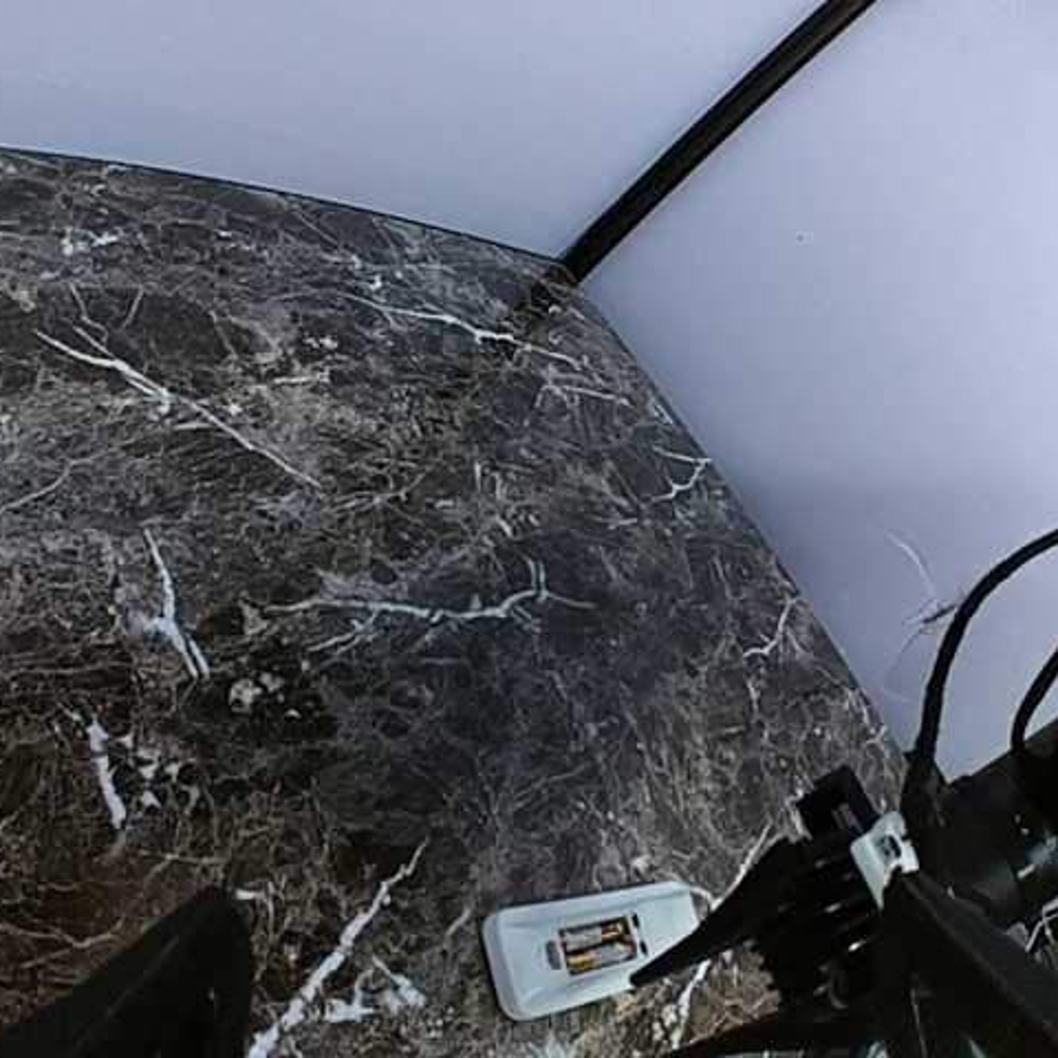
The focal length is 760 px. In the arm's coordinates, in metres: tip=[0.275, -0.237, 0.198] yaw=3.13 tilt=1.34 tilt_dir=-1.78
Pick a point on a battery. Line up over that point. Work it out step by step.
Battery: pixel (589, 959)
Where the gripper would land: (183, 1034)
Error right in the picture ≈ 0.159 m
Error up in the picture ≈ 0.063 m
Picture right, in the arm's axes = (cos(yaw), sin(yaw)) = (cos(3.13), sin(3.13)) = (-1.000, 0.012)
Picture up, in the arm's axes = (-sin(yaw), cos(yaw)) = (-0.012, -1.000)
Move = error right × picture right + error up × picture up = 0.159 × (-1.000, 0.012) + 0.063 × (-0.012, -1.000) = (-0.160, -0.061) m
Target = tip + move = (0.275, -0.237) + (-0.160, -0.061) = (0.115, -0.298) m
Distance to move = √((-0.160)² + (-0.061)²) = 0.171 m
Lined up before moving (within 0.02 m)? 0.171 ≥ 0.02, so no
